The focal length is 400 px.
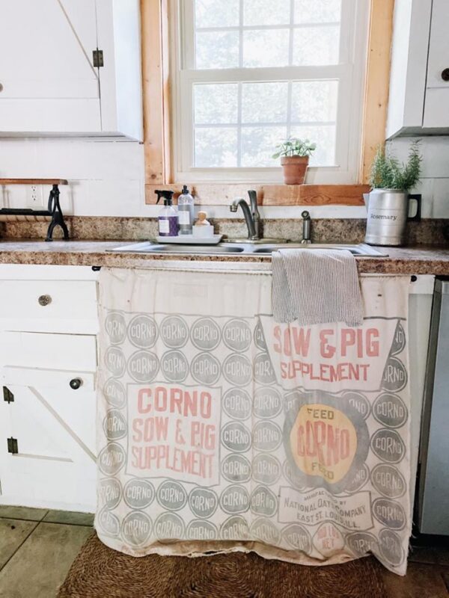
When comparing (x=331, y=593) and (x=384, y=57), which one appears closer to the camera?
(x=331, y=593)

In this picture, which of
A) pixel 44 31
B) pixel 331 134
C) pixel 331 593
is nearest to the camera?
pixel 331 593

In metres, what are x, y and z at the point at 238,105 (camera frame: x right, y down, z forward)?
(0.07, -0.92, 1.92)

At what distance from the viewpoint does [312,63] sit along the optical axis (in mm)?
1843

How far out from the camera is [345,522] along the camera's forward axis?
1.28 m

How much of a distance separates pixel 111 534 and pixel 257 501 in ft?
1.65

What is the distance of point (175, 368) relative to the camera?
1273mm

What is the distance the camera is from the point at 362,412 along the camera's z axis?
1.23 m

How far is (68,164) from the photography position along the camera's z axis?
1.89 meters

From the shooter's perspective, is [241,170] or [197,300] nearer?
[197,300]

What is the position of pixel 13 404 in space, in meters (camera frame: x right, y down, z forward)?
(-0.74, 0.37, 1.41)

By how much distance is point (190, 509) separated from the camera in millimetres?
1329

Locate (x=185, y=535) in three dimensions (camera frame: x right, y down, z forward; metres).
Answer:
(-0.13, 0.78, 1.34)

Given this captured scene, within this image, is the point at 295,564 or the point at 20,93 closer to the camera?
the point at 295,564

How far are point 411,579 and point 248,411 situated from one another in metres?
0.71

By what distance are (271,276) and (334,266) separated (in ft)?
0.60

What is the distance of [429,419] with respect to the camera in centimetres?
124

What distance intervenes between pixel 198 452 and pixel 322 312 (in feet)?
1.97

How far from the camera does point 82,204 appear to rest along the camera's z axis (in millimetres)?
1925

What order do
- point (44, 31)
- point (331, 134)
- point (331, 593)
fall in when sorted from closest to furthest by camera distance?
1. point (331, 593)
2. point (44, 31)
3. point (331, 134)

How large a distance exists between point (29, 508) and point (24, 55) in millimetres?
1719

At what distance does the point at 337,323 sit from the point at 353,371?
0.16m

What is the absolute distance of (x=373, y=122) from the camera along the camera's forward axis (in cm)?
172
